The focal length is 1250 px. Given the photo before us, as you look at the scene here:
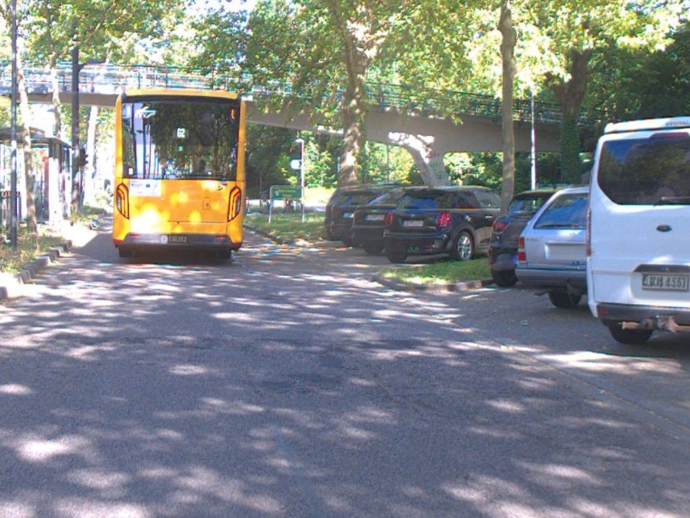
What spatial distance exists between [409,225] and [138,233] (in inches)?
205

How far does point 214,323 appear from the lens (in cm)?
1441

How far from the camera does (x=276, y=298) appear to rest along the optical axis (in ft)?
57.0

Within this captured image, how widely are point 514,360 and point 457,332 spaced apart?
7.24 feet

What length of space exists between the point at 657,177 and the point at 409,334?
294 centimetres

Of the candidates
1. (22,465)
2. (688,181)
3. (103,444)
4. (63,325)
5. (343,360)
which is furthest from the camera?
(63,325)

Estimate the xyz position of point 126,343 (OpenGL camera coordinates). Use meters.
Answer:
(-2.14, -0.80, -12.16)

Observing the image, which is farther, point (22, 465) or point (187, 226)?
point (187, 226)

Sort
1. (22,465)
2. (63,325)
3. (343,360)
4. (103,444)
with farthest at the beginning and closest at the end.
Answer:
(63,325) > (343,360) > (103,444) > (22,465)

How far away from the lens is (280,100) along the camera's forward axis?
154 ft

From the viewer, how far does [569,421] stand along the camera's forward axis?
877 cm

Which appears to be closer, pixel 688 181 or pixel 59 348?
pixel 59 348

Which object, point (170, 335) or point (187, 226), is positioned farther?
point (187, 226)

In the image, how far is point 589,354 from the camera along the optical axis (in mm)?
11928

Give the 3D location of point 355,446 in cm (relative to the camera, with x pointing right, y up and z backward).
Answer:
(6, -107, -766)

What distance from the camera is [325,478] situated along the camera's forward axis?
6.81 metres

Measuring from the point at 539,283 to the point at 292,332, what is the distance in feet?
11.7

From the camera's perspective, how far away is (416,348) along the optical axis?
12.4m

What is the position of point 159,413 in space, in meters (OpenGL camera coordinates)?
(-1.26, -1.00, -8.49)

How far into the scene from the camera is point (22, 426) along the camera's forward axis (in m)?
7.93

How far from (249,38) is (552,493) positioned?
40.4 metres

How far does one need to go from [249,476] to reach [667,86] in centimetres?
5592

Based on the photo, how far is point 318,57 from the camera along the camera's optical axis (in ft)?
140
